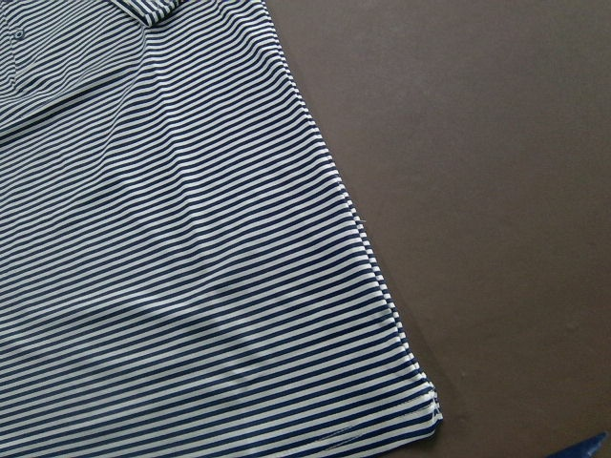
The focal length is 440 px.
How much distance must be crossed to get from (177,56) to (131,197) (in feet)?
0.422

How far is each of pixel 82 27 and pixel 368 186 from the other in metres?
0.328

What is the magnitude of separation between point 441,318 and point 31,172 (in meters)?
0.365

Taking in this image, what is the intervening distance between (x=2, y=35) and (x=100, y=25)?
0.406ft

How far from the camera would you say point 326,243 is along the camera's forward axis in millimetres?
301

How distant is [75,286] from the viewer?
34.9cm

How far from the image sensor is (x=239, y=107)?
1.144 ft

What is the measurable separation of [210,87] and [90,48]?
0.474 feet

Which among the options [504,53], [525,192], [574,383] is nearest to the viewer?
[574,383]

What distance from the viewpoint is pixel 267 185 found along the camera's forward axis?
32.5cm

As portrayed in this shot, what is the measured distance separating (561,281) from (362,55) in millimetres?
208

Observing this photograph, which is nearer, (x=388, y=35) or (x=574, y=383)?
(x=574, y=383)

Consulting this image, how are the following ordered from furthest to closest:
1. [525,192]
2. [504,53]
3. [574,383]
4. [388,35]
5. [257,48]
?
1. [257,48]
2. [388,35]
3. [504,53]
4. [525,192]
5. [574,383]

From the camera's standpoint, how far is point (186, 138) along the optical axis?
1.167 feet

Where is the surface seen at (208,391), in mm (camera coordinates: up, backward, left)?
(-111, -299, 66)

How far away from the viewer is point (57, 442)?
0.318 m

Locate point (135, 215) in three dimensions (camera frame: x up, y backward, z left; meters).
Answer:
(0.010, -0.352, 0.137)

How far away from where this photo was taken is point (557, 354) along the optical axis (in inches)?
9.89

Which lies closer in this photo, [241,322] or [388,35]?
[241,322]

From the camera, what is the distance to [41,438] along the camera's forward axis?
12.70 inches

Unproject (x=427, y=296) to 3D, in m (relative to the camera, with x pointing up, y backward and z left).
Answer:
(-0.043, -0.279, -0.076)

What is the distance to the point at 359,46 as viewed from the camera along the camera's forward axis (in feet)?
1.099

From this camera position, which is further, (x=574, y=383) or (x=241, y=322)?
(x=241, y=322)
